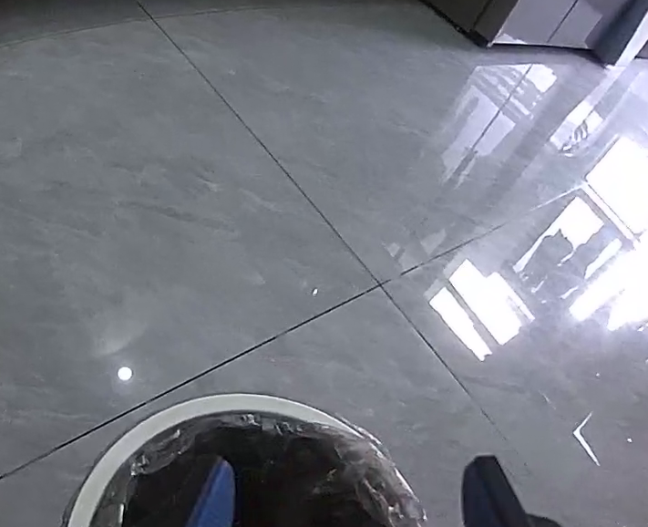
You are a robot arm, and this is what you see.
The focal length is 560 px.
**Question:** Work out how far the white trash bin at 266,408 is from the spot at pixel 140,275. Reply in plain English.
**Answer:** It's about 41.4 centimeters.

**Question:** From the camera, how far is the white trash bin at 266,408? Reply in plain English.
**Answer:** Roughly 38.1 centimeters from the viewpoint.

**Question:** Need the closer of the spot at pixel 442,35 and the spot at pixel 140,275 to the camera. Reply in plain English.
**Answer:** The spot at pixel 140,275 is nearer the lens.

